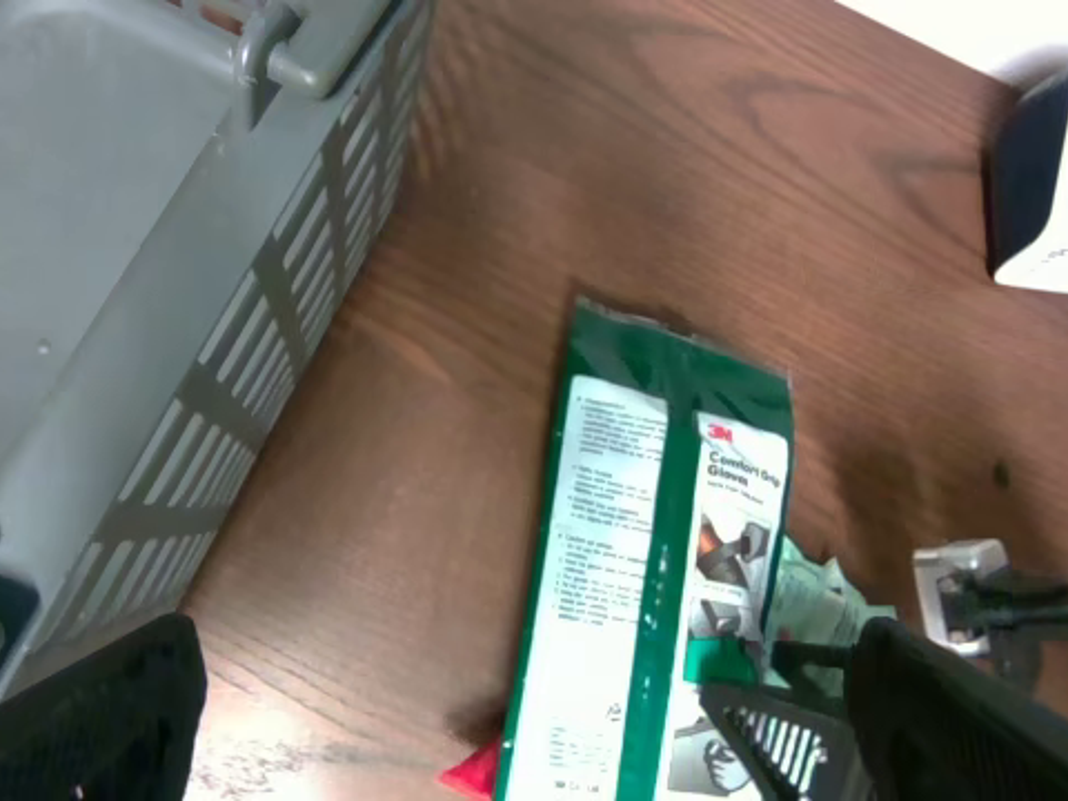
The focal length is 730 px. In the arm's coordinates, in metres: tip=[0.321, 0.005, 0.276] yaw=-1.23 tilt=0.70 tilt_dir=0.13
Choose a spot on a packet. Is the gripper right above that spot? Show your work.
Packet: pixel (670, 452)
Where the gripper would land: (417, 589)
Offset right in the picture ≈ 0.120 m
Offset up in the picture ≈ 0.068 m
Picture right, in the arm's axes = (cos(yaw), sin(yaw)) = (cos(-1.23), sin(-1.23)) = (0.334, -0.942)
Picture up, in the arm's axes = (-sin(yaw), cos(yaw)) = (0.942, 0.334)
Move = offset right × picture right + offset up × picture up = 0.120 × (0.334, -0.942) + 0.068 × (0.942, 0.334) = (0.104, -0.090) m
Target = tip + move = (0.321, 0.005) + (0.104, -0.090) = (0.425, -0.085) m
Length of the move = √(0.104² + (-0.090)²) = 0.138 m
Lined up (within 0.02 m)? 0.138 ≥ 0.02, so no
